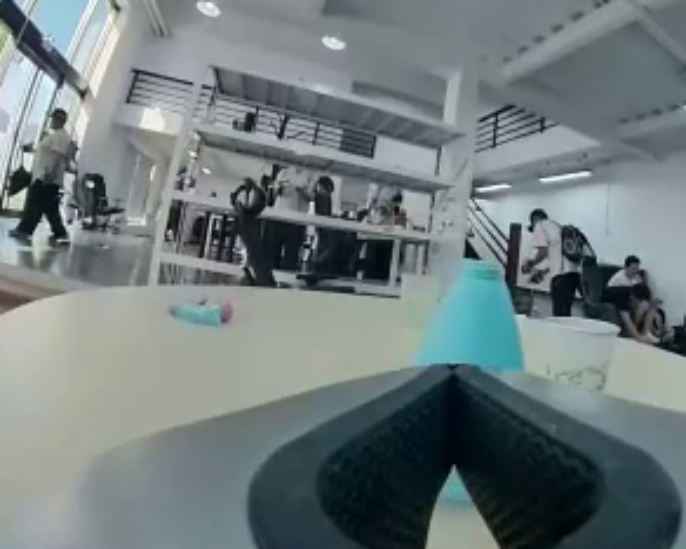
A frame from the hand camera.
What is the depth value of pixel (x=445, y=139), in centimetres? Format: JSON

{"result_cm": 265.3}

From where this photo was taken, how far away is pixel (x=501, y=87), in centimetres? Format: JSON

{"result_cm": 298.1}

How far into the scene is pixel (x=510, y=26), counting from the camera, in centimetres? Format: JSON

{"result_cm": 225.9}

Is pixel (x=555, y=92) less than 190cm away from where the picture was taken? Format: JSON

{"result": false}

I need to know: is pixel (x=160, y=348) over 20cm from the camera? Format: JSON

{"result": true}

